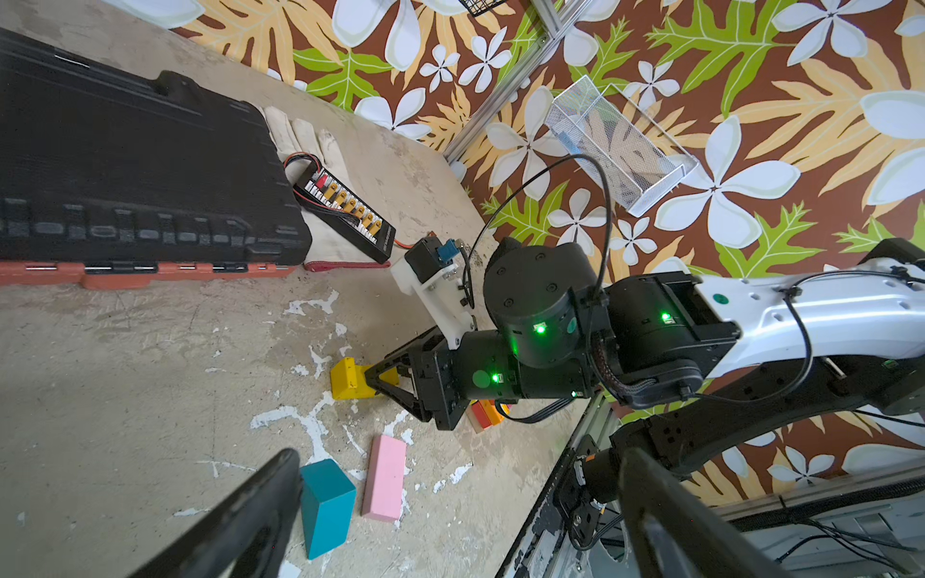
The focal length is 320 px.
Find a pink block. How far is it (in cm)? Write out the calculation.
Location: (387, 458)
Endpoints: (367, 475), (403, 481)
Size in the image = sqrt((403 - 367)**2 + (481 - 475)**2) = 36 px
Actual size ~ 3.2 cm
Depth = focal length * actual size / size in the image = 320 * 3.2 / 36 = 28.4 cm
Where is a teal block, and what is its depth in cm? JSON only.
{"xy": [329, 490], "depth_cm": 24.0}
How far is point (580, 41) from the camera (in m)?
0.77
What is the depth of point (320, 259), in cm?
36.7
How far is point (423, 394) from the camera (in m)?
0.27
